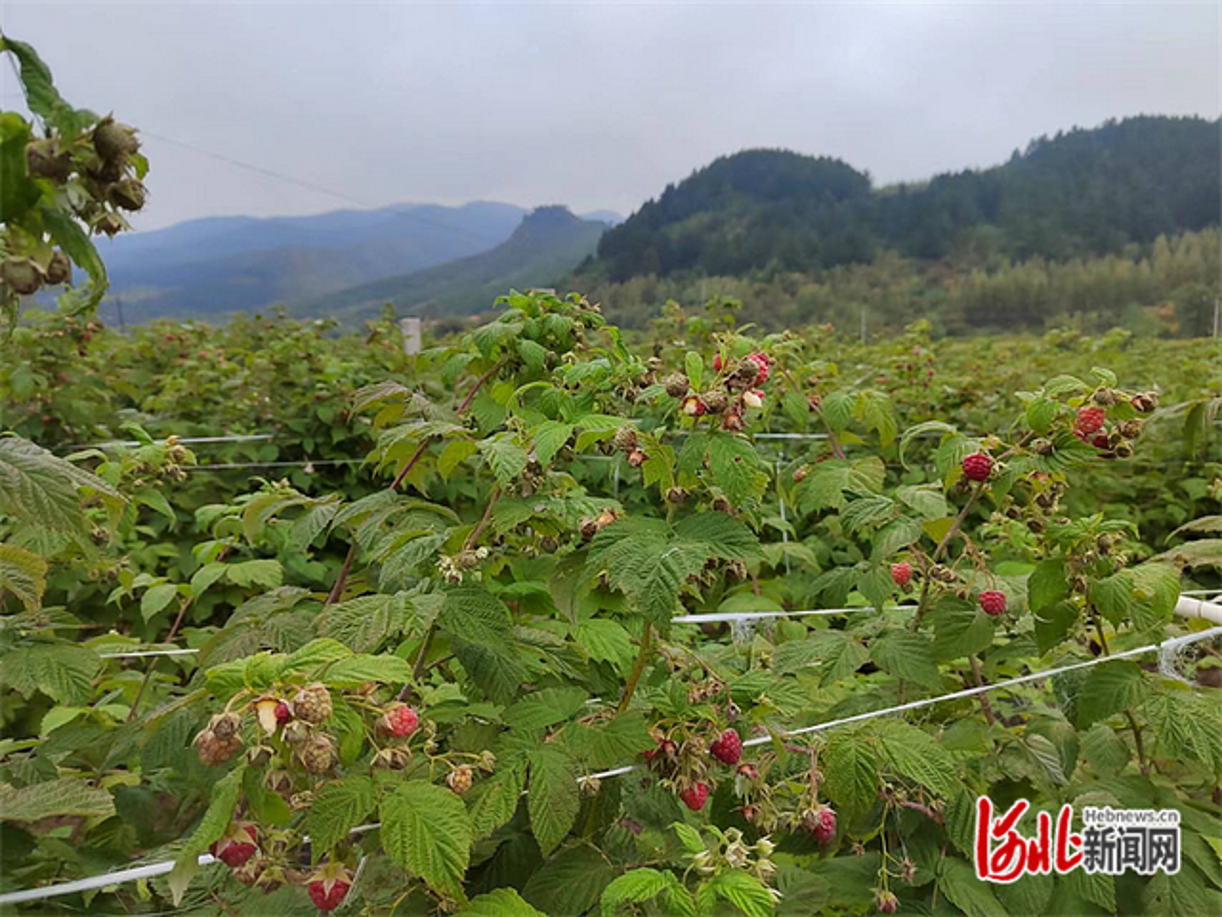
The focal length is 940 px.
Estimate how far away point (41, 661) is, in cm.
64.6
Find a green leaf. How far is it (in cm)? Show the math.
Pixel: (428, 835)
Endpoints: (403, 784), (463, 898)
Size in pixels = sqrt((463 - 403)^2 + (898 - 784)^2) = 129 px
Actual size ≈ 6.5 cm
Depth = focal length * actual size / size in pixels = 940 * 6.5 / 129 = 47.4 cm
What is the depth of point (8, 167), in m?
0.411
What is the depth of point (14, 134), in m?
0.414
